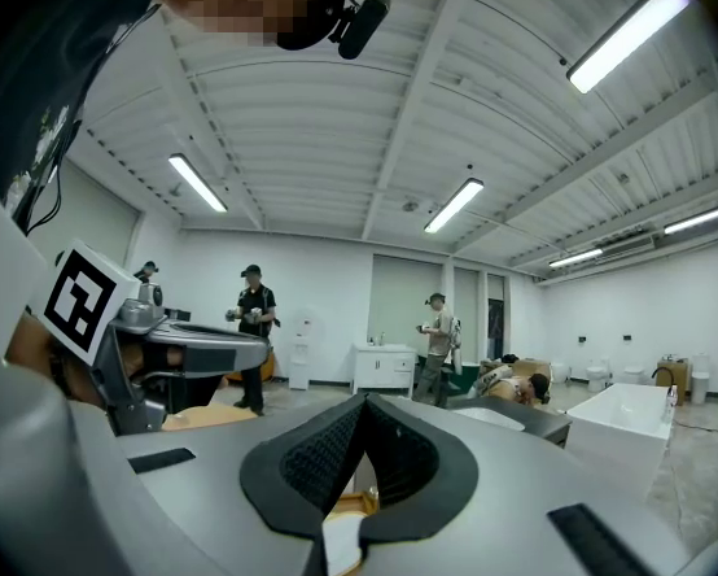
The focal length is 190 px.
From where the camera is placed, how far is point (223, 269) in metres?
3.289

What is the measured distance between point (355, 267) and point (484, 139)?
271.2 centimetres

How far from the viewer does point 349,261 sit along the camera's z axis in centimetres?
361.7

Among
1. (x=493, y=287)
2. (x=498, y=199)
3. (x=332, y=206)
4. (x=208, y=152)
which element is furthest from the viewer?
(x=493, y=287)

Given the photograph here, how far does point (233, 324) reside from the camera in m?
3.122

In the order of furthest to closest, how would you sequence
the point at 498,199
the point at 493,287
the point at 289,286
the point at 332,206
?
the point at 493,287 → the point at 289,286 → the point at 332,206 → the point at 498,199

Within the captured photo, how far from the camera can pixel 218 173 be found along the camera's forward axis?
6.213ft

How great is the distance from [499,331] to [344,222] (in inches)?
164.20

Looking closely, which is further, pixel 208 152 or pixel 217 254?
pixel 217 254

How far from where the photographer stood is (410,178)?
7.072ft

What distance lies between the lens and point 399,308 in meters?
3.645

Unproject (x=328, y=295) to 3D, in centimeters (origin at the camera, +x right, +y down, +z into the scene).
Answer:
(-53.7, 12.4, 344.1)

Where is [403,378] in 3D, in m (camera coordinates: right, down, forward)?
(0.711, 1.434, 2.887)

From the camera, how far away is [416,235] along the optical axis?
358.1cm

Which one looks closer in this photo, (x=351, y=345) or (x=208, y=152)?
(x=208, y=152)

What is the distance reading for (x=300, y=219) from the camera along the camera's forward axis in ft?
11.195

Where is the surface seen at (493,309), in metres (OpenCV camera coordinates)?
(3.104, 0.459, 3.980)

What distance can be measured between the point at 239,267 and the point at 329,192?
2.161 m

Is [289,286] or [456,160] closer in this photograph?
[456,160]

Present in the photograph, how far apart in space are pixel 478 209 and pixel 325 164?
2158 millimetres

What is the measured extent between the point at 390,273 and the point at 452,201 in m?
1.964

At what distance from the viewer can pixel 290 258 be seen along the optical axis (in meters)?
3.490

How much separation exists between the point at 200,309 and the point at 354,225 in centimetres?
325.1
